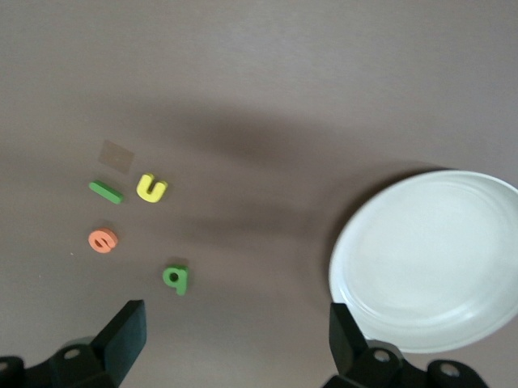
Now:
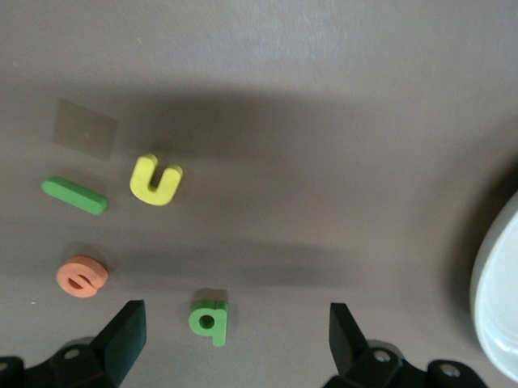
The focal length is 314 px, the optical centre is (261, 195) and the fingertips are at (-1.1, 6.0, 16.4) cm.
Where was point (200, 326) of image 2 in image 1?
[169, 279]
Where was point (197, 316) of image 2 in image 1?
[168, 272]
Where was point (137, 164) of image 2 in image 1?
[142, 178]
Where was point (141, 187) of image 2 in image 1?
[142, 191]
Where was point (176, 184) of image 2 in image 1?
[163, 191]
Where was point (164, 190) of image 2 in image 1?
[155, 194]
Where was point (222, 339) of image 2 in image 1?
[183, 291]
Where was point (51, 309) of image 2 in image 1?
[82, 258]
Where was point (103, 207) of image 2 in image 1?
[120, 200]
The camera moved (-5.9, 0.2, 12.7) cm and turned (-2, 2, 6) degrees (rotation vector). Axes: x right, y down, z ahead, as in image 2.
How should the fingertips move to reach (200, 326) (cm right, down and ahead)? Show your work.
Match in image 1: (169, 279)
Lens distortion: small
With the camera's turn undone = (169, 279) rotated by (2, -2, -6) degrees = (167, 278)
Parallax in y = 278 − 326 = -48 px
Pixels from centre = 278 − 195 = 83 px
Depth = (focal length × move down − pixels from centre × move ahead) / parallax = (314 × 0.2 − 83 × 12.7) / (-48) = (62.8 − 1054.1) / (-48) = -991.3 / (-48) = 20.7 cm
Right of the camera = (x − centre x) × depth / focal length = (200 − 261) × 20.7 / 314 = -4.0 cm
Down from the camera = (y − centre y) × depth / focal length = (326 − 195) × 20.7 / 314 = 8.6 cm
Offset = (right, down, depth) − fingertips = (-4.0, 8.6, 20.7) − (-1.1, 6.0, 16.4) = (-2.9, 2.6, 4.3) cm
Is that point where the fingertips would close? no
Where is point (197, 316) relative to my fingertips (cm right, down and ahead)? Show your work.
Match in image 1: (168, 272)
Lens distortion: small
With the camera's turn undone = (168, 272) rotated by (2, -2, -6) degrees = (165, 271)
Parallax in y = 271 − 316 = -45 px
Pixels from centre = 271 − 195 = 76 px
Depth = (focal length × move down − pixels from centre × move ahead) / parallax = (314 × 0.2 − 76 × 12.7) / (-45) = (62.8 − 965.2) / (-45) = -902.4 / (-45) = 20.1 cm
Right of the camera = (x − centre x) × depth / focal length = (197 − 261) × 20.1 / 314 = -4.1 cm
Down from the camera = (y − centre y) × depth / focal length = (316 − 195) × 20.1 / 314 = 7.7 cm
Offset = (right, down, depth) − fingertips = (-4.1, 7.7, 20.1) − (-1.1, 6.0, 16.4) = (-3.0, 1.7, 3.7) cm
Is that point where the fingertips would close? no
